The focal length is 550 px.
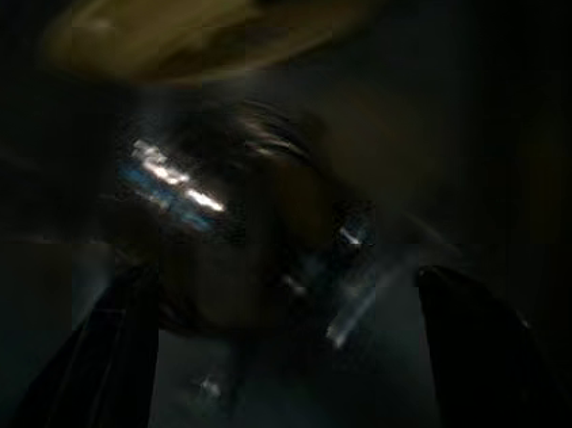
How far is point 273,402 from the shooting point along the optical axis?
1.202ft

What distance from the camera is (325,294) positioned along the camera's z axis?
1.269 ft

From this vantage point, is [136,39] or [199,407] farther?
[199,407]

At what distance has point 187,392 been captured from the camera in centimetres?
37.6

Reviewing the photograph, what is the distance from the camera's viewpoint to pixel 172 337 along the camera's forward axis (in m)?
0.385

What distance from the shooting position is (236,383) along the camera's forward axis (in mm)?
374

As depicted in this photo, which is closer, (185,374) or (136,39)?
(136,39)

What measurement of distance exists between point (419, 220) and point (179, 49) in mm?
212

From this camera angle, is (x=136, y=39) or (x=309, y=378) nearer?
(x=136, y=39)

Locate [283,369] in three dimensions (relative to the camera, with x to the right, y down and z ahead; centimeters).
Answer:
(-0.2, 10.6, 37.3)

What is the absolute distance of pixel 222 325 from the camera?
1.253 ft

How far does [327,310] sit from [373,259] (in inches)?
1.92

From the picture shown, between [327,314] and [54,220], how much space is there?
0.211 meters

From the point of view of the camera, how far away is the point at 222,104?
17.15 inches

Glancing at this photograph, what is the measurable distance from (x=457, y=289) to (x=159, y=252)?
1.056 ft

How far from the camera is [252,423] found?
363mm

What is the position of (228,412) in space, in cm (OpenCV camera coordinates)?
(-4.0, 13.5, 36.8)

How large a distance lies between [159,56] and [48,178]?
182 mm

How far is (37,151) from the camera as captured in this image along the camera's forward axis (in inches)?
15.09

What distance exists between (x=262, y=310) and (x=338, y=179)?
11.2 centimetres

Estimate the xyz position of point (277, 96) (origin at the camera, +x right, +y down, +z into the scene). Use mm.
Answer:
(-8, -92, 433)
